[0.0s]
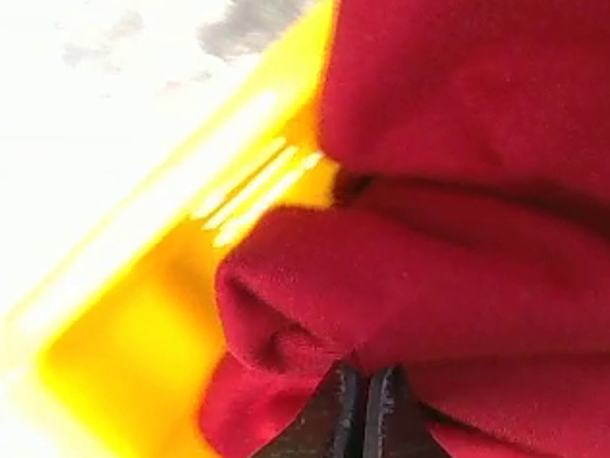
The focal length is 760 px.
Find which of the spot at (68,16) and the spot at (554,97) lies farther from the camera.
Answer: The spot at (68,16)
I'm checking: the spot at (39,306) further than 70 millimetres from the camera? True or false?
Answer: True
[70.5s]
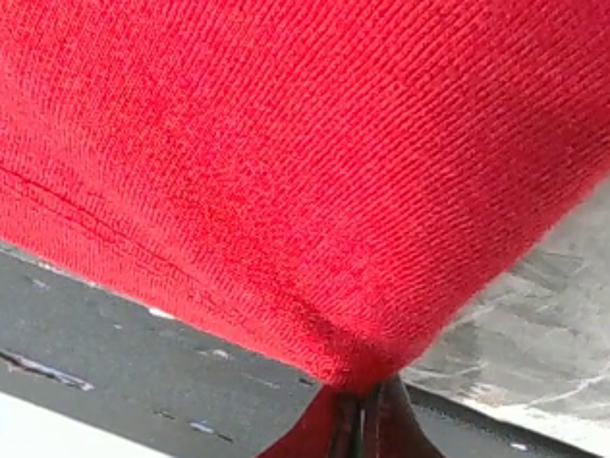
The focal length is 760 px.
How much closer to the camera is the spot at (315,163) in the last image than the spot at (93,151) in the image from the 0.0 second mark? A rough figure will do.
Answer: 140 millimetres
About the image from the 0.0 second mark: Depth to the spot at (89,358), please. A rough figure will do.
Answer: About 193 millimetres
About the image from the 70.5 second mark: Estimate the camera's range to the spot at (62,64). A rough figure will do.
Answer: About 95 millimetres
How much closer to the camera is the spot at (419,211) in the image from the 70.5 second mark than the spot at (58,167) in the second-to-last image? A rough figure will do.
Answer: 145 millimetres
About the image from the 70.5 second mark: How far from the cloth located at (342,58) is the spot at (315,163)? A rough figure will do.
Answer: About 17 millimetres
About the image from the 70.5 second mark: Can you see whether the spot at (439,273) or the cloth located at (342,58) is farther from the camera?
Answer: The spot at (439,273)
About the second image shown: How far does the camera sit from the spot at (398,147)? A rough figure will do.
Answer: About 81 millimetres
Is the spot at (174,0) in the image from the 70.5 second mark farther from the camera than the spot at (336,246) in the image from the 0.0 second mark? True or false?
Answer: False
